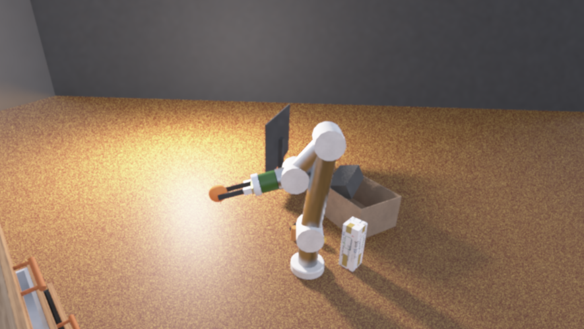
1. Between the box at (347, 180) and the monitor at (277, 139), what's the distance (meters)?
0.54 metres
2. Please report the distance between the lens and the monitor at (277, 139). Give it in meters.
1.85 metres
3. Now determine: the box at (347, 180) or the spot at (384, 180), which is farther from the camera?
the spot at (384, 180)
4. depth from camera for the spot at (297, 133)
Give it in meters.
2.92 metres
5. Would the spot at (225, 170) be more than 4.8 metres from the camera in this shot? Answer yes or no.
no
